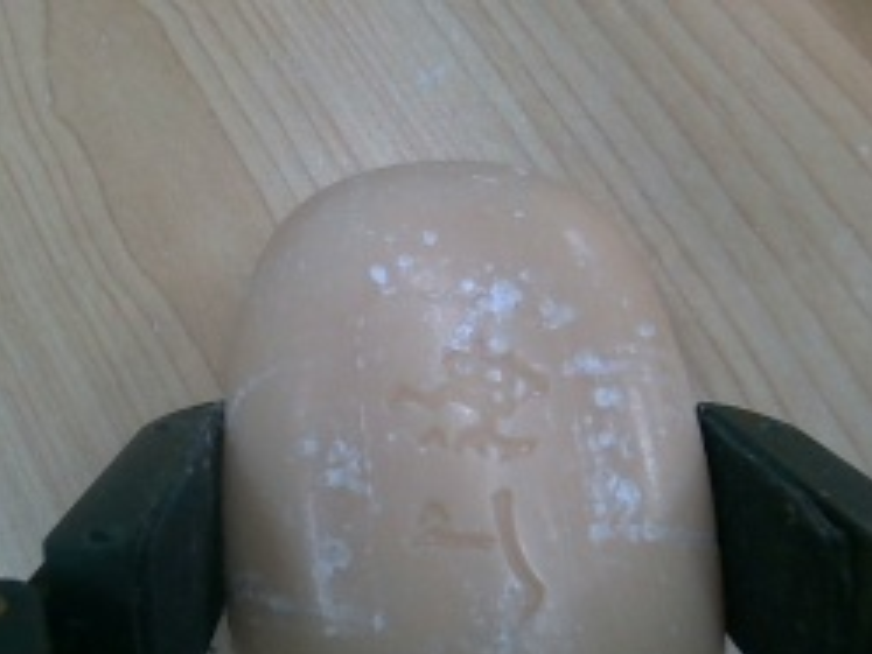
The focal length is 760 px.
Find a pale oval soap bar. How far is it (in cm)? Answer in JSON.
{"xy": [478, 596], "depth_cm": 6.8}
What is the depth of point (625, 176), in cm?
12.2
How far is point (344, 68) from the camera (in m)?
0.128
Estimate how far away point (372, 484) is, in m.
0.071
